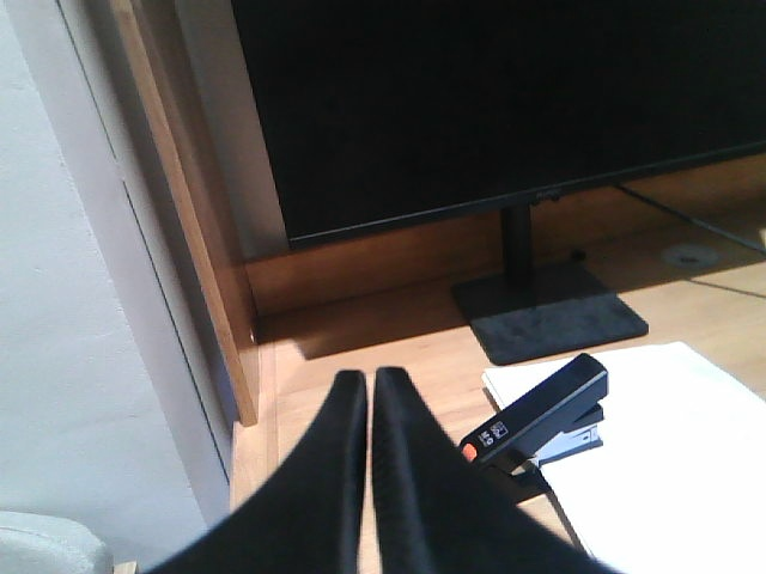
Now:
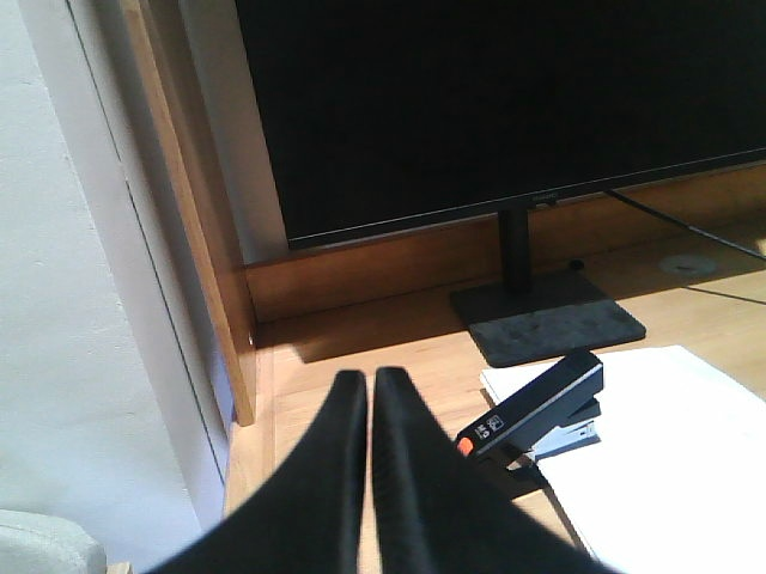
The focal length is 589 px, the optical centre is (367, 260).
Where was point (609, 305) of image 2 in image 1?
[611, 299]
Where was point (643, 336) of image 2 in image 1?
[645, 332]
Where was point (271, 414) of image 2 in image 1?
[273, 413]
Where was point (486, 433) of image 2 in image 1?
[490, 440]
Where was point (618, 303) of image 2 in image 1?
[619, 297]
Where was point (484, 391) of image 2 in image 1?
[486, 391]
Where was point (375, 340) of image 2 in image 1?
[376, 335]
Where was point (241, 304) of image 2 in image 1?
[241, 301]
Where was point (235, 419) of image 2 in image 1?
[238, 418]
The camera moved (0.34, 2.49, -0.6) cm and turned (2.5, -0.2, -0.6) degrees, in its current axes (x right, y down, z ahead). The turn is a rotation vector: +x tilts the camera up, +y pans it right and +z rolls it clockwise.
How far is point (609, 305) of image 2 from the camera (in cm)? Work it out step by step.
In image 1: (611, 299)
Lens distortion: small
Corrected for the turn = (611, 299) rotated by (-2.5, 0.2, 0.6) degrees = (614, 328)
Shift in y = 328 - 305 = 23 px
Pixels from centre = 328 - 260 = 68 px
Depth = (focal length * move down - pixels from centre * move ahead) / shift = (589 * 2.49 - 68 * (-0.6)) / 23 = (1466.61 - (-40.8)) / 23 = 1507.41 / 23 = 65.5 cm
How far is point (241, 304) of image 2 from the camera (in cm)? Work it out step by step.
In image 1: (241, 301)
Lens distortion: small
Corrected for the turn = (241, 301) rotated by (-2.5, 0.2, 0.6) degrees = (242, 326)
Shift in y = 326 - 304 = 22 px
Pixels from centre = 326 - 260 = 66 px
Depth = (focal length * move down - pixels from centre * move ahead) / shift = (589 * 2.49 - 66 * (-0.6)) / 22 = (1466.61 - (-39.6)) / 22 = 1506.21 / 22 = 68.5 cm
